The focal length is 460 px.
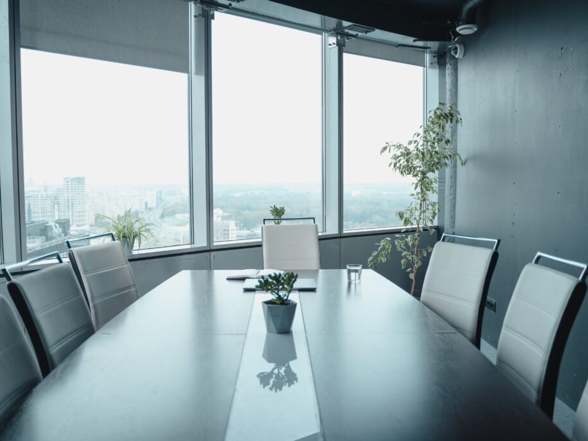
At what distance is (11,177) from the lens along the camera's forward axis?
3.24 m

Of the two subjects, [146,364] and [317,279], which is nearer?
[146,364]

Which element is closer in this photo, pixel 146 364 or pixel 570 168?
pixel 146 364

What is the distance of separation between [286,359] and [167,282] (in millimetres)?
1329

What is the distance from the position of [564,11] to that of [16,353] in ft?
12.0

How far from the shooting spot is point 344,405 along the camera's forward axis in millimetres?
1172

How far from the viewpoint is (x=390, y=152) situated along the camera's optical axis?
5.09 metres

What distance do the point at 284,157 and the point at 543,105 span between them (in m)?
2.38

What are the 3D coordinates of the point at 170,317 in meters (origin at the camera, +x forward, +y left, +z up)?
(1.94, 0.52, -0.41)

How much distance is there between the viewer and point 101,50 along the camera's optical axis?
12.2ft

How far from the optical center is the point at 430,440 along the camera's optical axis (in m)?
1.01

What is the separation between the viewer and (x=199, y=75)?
4.14 metres

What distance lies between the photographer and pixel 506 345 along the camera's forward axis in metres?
1.88

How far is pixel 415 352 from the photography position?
1.54 metres

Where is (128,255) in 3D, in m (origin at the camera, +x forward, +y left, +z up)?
(3.80, 1.38, -0.29)

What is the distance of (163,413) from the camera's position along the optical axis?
112 cm

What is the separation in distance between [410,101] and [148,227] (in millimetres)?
3399

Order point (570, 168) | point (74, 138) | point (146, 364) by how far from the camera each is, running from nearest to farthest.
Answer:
1. point (146, 364)
2. point (570, 168)
3. point (74, 138)

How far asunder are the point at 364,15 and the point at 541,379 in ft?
12.2

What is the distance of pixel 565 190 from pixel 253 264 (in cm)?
266

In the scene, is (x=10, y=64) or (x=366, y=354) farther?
(x=10, y=64)

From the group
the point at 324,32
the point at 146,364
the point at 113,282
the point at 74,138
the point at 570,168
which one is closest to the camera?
the point at 146,364

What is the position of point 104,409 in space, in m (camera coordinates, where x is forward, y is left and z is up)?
(1.15, 0.48, -0.48)
